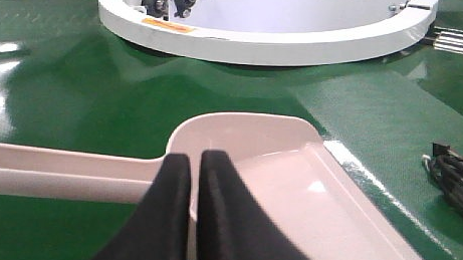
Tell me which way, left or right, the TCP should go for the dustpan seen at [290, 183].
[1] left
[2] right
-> [2] right
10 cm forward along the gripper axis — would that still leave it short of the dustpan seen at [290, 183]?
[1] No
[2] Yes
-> [2] Yes
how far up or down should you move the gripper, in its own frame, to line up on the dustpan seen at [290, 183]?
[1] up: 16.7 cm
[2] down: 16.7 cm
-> [2] down: 16.7 cm
